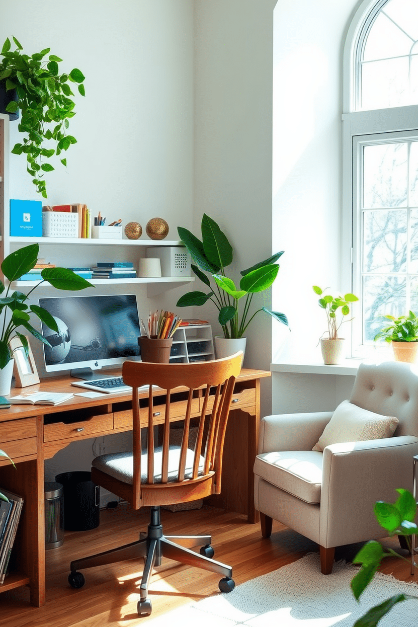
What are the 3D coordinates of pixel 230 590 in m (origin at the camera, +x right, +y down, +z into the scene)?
(0.09, 1.09, 2.96)

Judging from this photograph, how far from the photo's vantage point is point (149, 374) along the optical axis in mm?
2735

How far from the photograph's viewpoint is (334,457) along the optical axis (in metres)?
3.03

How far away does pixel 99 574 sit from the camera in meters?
3.18

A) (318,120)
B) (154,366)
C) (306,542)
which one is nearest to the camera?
(154,366)

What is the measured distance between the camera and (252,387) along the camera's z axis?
3.82m

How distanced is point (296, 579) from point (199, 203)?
2203 millimetres

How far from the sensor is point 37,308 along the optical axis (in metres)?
2.99

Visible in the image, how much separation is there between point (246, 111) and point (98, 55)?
0.85m

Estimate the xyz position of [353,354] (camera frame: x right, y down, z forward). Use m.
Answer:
(0.85, 0.24, 4.40)

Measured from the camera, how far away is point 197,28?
4324 millimetres

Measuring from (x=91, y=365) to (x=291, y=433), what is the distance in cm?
101

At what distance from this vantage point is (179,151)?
4.31 meters

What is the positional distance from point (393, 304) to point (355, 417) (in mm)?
1049

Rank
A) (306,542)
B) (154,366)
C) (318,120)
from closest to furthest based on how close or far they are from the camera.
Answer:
(154,366), (306,542), (318,120)

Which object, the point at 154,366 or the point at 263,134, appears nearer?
the point at 154,366

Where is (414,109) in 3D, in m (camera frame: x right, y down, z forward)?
(1.13, -1.12, 4.06)

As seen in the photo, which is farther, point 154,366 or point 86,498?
point 86,498

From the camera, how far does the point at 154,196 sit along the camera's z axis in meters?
4.16

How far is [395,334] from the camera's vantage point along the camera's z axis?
3924 millimetres

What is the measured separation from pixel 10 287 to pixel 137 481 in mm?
1094

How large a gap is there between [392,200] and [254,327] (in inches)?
42.8

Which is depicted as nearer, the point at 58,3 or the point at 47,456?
the point at 47,456
